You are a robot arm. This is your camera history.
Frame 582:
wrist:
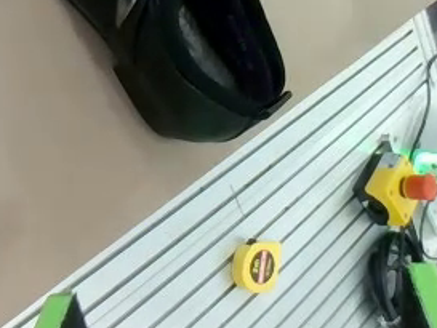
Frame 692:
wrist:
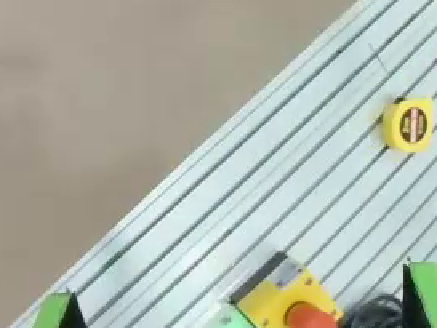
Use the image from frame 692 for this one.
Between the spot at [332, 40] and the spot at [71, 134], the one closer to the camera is the spot at [71, 134].
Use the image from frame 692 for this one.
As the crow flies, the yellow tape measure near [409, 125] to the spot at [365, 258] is sixteen centimetres.
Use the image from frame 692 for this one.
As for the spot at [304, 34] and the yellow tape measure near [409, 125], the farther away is the yellow tape measure near [409, 125].
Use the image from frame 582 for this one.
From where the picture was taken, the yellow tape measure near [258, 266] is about sixty-six centimetres away.
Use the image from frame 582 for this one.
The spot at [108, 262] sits fifty-five centimetres from the camera.
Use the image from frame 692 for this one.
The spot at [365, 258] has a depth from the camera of sixty-four centimetres.
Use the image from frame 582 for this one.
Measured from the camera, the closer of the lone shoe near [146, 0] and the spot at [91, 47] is the lone shoe near [146, 0].
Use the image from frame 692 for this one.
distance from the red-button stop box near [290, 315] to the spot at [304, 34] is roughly twenty-six centimetres
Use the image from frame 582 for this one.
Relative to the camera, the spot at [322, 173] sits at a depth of seventy-six centimetres.
